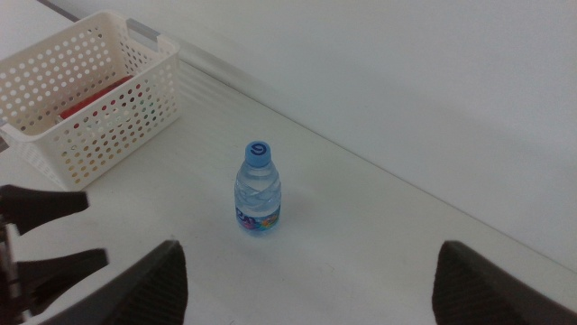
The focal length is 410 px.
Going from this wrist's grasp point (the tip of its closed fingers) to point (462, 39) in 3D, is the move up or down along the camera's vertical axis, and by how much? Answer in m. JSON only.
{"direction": "up", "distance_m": 0.184}

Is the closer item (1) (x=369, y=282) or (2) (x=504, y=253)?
(1) (x=369, y=282)

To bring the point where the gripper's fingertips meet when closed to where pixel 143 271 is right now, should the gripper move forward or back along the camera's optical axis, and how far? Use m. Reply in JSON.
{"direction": "back", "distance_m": 0.024}

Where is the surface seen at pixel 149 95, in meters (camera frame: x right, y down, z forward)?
(-0.211, -0.110, 0.645)

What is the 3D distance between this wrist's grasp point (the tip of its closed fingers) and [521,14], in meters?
0.452

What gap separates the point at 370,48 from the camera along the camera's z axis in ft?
1.900

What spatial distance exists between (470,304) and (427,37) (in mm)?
487

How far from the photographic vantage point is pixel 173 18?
2.613 feet

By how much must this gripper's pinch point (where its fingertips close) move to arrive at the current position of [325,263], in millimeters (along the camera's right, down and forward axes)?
(54, 110, 469)

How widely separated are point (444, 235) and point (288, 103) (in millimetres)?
348

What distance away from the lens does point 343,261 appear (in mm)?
593

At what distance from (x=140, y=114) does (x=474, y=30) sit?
0.490m

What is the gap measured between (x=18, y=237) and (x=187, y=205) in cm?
23.4

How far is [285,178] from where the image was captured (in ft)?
2.254

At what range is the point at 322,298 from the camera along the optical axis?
0.552 m

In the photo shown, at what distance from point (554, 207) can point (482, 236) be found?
4.39 inches

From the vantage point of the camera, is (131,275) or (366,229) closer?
(131,275)

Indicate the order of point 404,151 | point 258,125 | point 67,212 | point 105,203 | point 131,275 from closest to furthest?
point 131,275
point 67,212
point 105,203
point 404,151
point 258,125

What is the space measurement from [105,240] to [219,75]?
0.399 m

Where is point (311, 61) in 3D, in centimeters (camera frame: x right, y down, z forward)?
(4.7, -16.6, 66.0)

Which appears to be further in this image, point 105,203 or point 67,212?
point 105,203

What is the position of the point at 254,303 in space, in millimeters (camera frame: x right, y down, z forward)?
(-37, 183, 539)

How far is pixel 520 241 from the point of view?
64.2 centimetres

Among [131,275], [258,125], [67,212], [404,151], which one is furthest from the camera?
[258,125]

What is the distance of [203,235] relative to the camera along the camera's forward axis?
1.970 ft

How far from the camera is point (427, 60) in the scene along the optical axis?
54.2cm

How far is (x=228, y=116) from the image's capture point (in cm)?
77.6
